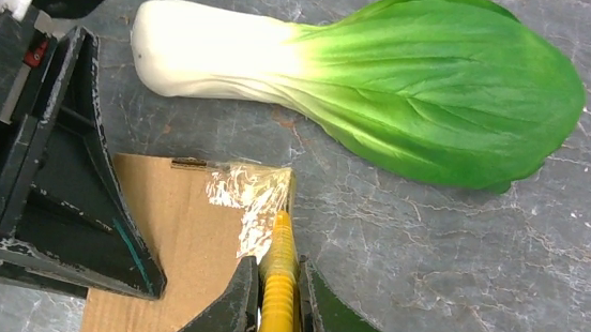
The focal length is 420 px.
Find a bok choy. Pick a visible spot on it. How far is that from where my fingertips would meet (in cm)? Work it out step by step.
Where the fingertips would meet: pixel (279, 269), depth ≈ 14.9 cm
Bok choy: pixel (429, 83), depth ≈ 20.6 cm
Ahead = object depth − fingertip depth = 20.6 − 14.9 = 5.7 cm
Right of the fingertips ≈ 7.3 cm
Down from the fingertips ≈ -8.5 cm
Distance = √(ahead² + right² + down²) = √(5.7² + 7.3² + (-8.5)²) = 12.6 cm
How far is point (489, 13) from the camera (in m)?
0.209
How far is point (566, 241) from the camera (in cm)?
26.0
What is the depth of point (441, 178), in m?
0.232
